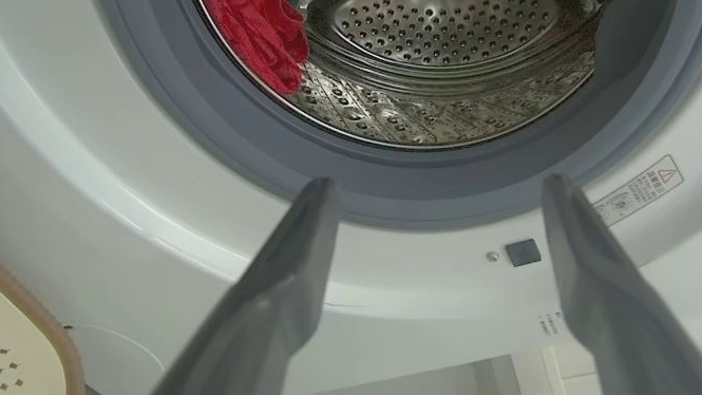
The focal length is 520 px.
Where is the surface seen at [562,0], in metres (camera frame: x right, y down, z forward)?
(0.271, -0.257, 0.629)

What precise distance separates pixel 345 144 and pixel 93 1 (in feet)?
0.607

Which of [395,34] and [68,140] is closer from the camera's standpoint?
[68,140]

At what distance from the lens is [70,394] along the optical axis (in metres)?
0.433

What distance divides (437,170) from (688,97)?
179 millimetres

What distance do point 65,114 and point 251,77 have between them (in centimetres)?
12.5

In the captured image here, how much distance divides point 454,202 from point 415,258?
0.064 metres

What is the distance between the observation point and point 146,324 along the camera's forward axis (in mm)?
476

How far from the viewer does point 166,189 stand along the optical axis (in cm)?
39.8

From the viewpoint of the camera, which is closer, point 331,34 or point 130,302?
point 130,302

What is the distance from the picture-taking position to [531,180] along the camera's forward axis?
335 mm

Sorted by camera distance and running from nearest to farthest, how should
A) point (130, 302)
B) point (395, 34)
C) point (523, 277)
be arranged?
point (523, 277), point (130, 302), point (395, 34)

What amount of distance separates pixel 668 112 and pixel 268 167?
0.262 metres

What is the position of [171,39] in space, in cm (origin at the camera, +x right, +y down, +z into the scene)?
(-10.9, -9.7, 33.7)

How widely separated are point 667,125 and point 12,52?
15.87 inches

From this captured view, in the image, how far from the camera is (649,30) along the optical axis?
0.278 meters

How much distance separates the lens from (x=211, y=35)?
1.320 feet

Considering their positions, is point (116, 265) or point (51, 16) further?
point (116, 265)

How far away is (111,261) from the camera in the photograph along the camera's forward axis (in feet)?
1.404

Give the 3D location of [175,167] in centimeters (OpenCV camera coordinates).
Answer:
(-11.9, -2.1, 38.4)

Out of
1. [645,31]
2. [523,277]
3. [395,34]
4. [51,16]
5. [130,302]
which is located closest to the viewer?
[645,31]

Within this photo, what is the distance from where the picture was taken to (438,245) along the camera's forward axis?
1.280 ft

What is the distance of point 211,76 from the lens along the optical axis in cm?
37.1
